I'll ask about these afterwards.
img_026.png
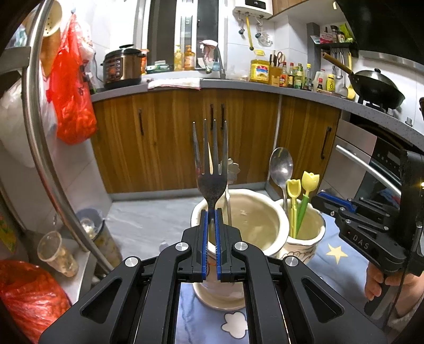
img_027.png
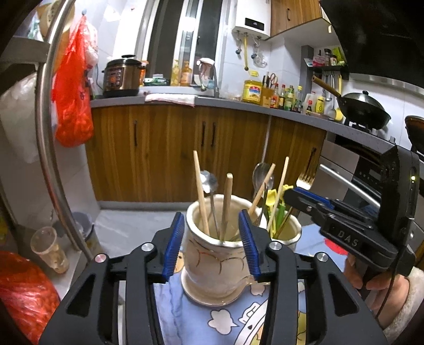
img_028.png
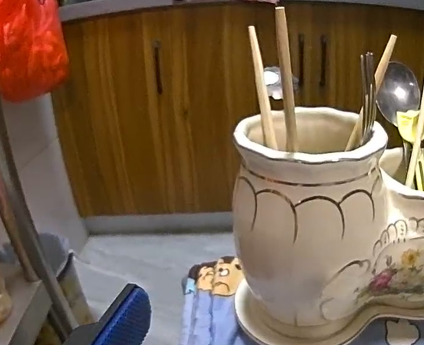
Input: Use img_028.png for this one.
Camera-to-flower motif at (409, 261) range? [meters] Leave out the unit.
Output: 0.196
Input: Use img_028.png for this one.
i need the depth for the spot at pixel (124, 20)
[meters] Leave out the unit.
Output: 0.951
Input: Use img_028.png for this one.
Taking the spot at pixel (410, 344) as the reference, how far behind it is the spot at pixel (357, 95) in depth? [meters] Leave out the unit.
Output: 0.772
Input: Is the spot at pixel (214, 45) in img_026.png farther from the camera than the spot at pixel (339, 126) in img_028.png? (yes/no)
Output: yes
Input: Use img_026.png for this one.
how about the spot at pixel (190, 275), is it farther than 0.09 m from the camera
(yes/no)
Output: no
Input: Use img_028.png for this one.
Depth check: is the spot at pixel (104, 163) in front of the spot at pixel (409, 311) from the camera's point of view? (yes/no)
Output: no
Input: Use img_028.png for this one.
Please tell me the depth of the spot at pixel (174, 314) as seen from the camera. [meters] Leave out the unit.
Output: 0.934
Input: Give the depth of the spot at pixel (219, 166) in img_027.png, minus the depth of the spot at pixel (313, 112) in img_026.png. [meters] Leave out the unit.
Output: 0.445
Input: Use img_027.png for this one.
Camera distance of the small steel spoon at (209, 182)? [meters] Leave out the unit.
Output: 0.194
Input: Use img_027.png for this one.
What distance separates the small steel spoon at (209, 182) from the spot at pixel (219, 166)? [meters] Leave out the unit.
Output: 0.884
